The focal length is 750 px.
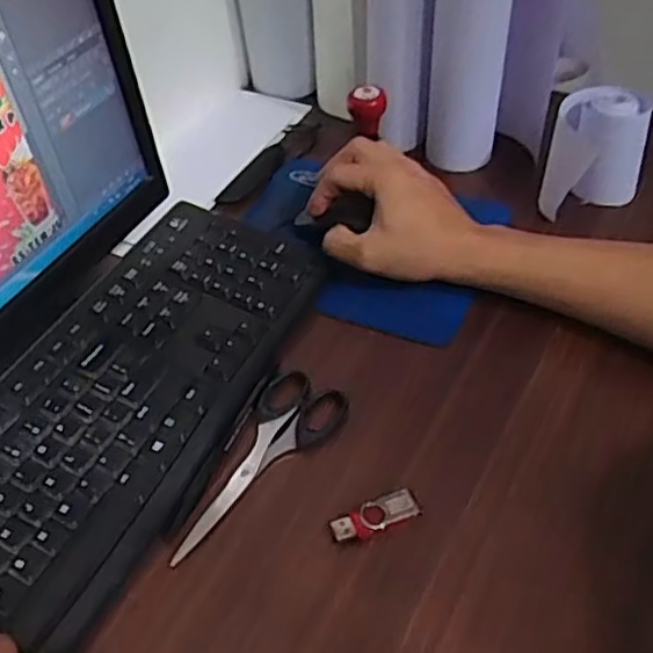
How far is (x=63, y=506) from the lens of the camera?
0.443m

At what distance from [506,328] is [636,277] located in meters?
0.092

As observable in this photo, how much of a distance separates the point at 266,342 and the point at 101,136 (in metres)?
0.184

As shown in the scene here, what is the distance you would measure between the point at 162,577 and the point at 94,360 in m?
0.164

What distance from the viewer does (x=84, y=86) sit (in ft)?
1.532

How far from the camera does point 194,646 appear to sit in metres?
0.405

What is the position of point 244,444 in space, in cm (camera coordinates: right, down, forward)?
(-5.4, 7.7, 49.0)

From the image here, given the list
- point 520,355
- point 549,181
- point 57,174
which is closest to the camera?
point 57,174

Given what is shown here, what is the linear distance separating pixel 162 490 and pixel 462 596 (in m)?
0.184

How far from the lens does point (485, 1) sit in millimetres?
960

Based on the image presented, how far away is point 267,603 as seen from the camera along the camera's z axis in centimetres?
42.4

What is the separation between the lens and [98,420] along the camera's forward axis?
18.95 inches

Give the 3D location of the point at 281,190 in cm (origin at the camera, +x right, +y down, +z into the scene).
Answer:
(-4.3, -12.7, 69.9)

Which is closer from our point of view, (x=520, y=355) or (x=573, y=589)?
(x=573, y=589)

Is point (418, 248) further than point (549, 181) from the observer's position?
No

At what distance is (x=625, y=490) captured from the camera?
18.75 inches

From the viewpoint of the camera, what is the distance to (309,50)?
0.782m

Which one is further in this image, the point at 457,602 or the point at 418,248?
the point at 418,248

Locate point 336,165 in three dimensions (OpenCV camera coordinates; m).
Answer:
(0.008, -0.129, 0.597)

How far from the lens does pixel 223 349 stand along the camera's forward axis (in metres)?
0.530

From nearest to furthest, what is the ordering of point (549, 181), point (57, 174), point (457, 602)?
point (457, 602)
point (57, 174)
point (549, 181)

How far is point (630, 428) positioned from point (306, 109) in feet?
1.539

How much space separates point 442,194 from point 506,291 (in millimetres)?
91
